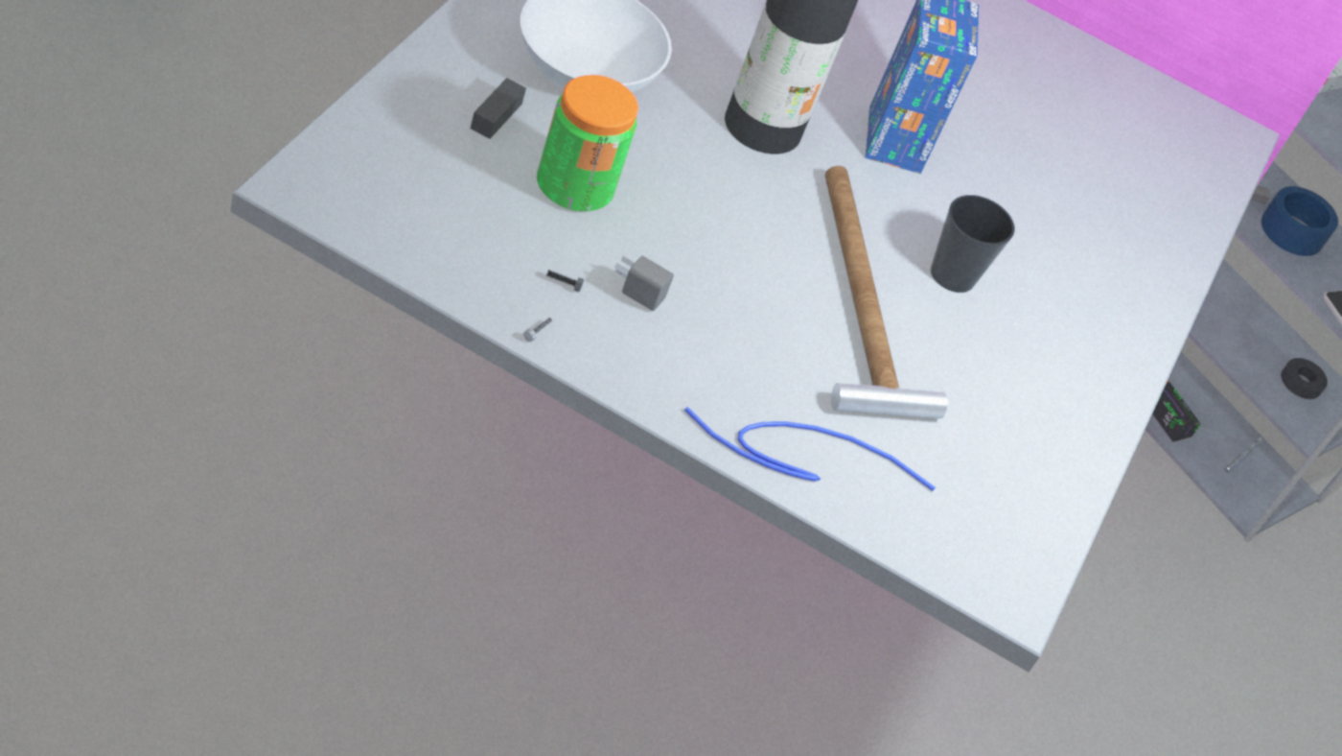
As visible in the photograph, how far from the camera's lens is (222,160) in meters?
3.153

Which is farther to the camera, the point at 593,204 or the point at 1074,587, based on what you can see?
the point at 1074,587

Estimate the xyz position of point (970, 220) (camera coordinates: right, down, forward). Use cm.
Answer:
(31.1, -16.4, 205.0)

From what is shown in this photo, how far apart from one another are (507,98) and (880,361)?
1.558ft

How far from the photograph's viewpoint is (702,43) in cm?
221.5

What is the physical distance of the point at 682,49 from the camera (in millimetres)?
2199

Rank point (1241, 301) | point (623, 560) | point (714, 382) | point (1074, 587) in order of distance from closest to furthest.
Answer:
point (714, 382), point (623, 560), point (1074, 587), point (1241, 301)

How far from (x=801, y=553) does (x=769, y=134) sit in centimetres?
98.6

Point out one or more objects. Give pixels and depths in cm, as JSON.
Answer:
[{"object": "cup", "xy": [970, 242], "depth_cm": 198.8}]

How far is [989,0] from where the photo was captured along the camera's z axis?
241.4cm

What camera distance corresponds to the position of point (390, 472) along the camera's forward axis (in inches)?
111.68

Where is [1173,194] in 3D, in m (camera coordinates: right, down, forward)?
(0.575, -0.210, 2.256)

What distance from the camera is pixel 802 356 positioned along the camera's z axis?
1936 mm

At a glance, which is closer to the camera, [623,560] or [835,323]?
[835,323]

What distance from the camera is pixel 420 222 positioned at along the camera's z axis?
192.2cm

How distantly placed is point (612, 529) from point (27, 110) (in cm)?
115.5

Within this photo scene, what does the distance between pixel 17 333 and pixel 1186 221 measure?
163.5 cm

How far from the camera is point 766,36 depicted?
6.652 feet
